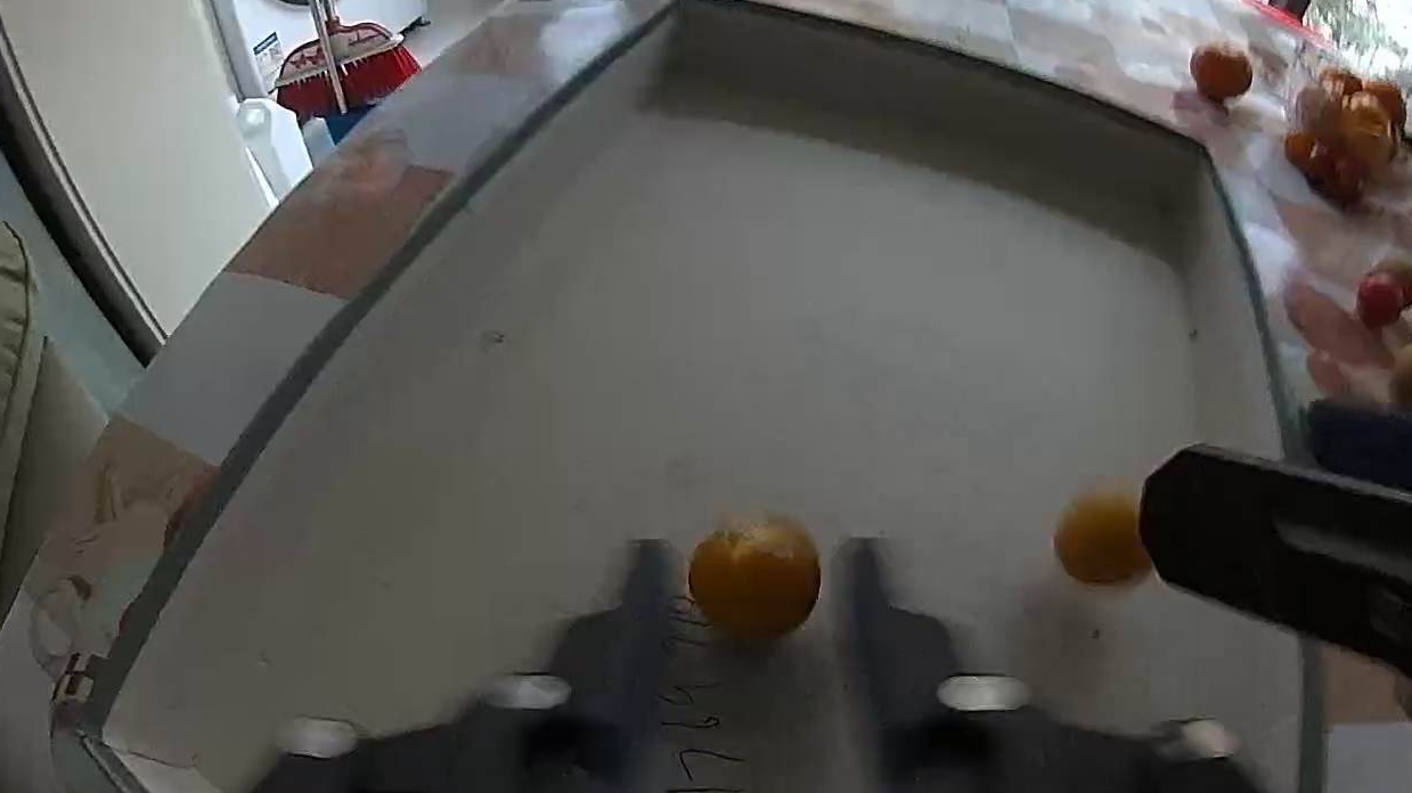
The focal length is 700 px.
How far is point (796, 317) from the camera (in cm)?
17.7
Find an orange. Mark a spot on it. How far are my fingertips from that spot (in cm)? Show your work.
Where the fingertips would meet: pixel (754, 563), depth ≈ 13.1 cm
Orange: pixel (757, 574), depth ≈ 10.9 cm
Forward = object depth - fingertip depth = 10.9 - 13.1 = -2.2 cm
Right of the fingertips ≈ 0.0 cm
Down from the fingertips ≈ -0.4 cm
Straight-line distance = sqrt(forward^2 + right^2 + down^2) = sqrt((-2.2)^2 + 0.0^2 + (-0.4)^2) = 2.2 cm
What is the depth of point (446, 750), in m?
0.070
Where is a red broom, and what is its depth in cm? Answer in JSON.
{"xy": [339, 56], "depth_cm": 93.6}
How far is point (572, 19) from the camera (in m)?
0.284
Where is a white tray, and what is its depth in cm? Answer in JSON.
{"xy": [865, 305], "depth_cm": 18.2}
